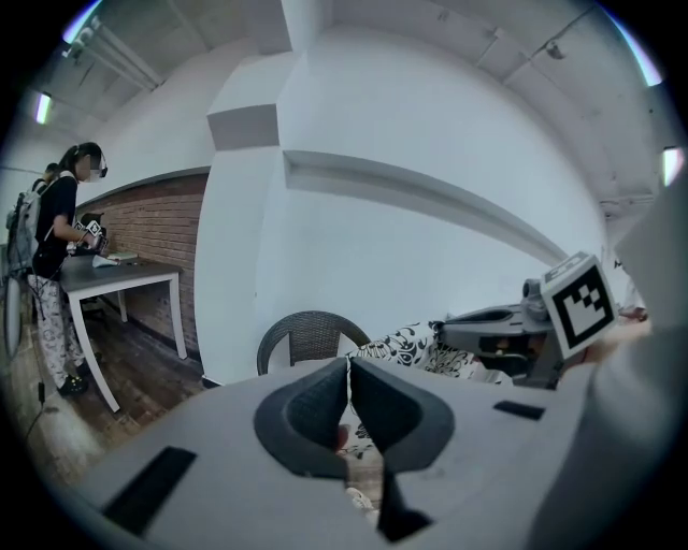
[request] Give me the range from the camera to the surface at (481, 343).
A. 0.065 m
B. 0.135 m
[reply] B
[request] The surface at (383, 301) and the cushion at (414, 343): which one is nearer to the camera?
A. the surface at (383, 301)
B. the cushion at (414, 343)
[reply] B
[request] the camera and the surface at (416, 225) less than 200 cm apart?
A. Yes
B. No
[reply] A
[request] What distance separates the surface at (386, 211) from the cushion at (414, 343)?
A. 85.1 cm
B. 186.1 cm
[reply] A
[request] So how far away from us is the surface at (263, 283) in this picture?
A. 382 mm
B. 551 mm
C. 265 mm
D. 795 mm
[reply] D
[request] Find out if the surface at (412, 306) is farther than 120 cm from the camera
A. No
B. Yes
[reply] A
